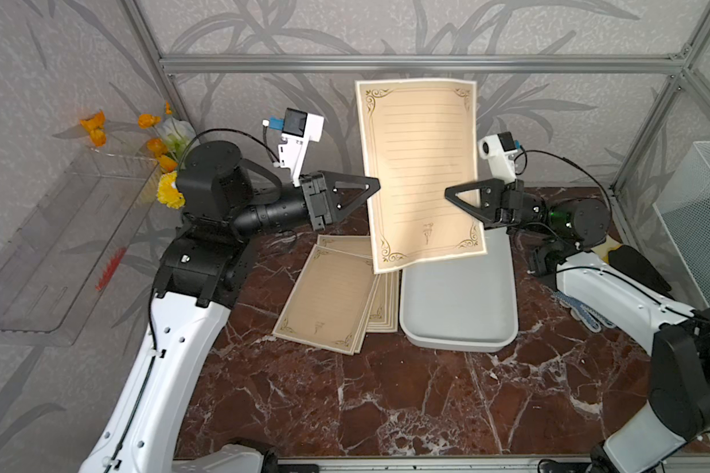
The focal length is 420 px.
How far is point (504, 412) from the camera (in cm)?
83.9
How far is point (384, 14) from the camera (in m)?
0.90
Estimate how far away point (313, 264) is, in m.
1.06
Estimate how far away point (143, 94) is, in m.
0.94
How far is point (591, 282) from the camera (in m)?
0.58
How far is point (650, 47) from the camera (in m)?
0.95
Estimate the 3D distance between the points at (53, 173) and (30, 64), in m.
0.17
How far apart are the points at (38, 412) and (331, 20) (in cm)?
88.6
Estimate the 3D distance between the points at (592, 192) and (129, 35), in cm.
121.5
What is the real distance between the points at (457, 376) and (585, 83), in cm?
75.3
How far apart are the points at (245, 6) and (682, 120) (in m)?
1.02
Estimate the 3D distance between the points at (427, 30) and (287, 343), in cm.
75.3
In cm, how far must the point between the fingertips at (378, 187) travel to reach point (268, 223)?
14.5
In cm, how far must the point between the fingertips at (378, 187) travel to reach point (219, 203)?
19.7
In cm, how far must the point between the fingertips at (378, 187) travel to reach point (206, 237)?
21.5
